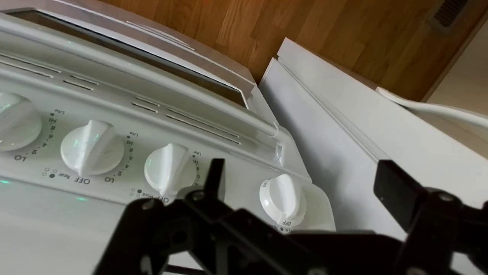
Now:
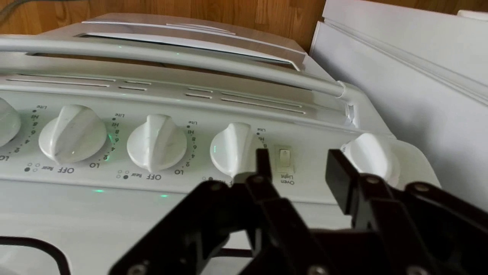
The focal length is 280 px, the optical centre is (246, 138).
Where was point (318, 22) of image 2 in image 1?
[273, 58]
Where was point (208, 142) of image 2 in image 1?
[144, 156]
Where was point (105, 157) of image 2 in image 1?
[33, 151]
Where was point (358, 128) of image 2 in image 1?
[282, 166]
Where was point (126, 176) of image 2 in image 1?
[52, 175]
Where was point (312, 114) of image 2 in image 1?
[247, 146]
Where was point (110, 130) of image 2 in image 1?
[46, 125]
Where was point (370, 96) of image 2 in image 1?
[301, 137]
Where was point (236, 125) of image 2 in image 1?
[175, 146]
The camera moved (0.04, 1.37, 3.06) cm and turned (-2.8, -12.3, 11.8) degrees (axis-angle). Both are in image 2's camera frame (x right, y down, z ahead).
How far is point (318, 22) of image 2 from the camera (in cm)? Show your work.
Match in image 1: (273, 58)
Lens distortion: small
With the camera's turn undone = (273, 58) rotated by (2.8, 12.3, -11.8) degrees = (317, 29)
Shift in y = 29 - 22 = 7 px, too small to triangulate
Depth by eye ~ 102.3 cm
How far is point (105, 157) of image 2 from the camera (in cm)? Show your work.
Match in image 1: (33, 151)
Lens distortion: small
With the camera's turn undone = (33, 151) rotated by (2.8, 12.3, -11.8) degrees = (121, 169)
Shift in x = 121 - 105 = 16 px
Pixels from centre = 121 - 246 = -125 px
Depth = (focal length * move right - pixels from centre * move ahead) / shift = (280 * 0.04 - (-125) * 3.06) / 16 = (11.2 - (-382.5)) / 16 = 393.7 / 16 = 24.6 cm
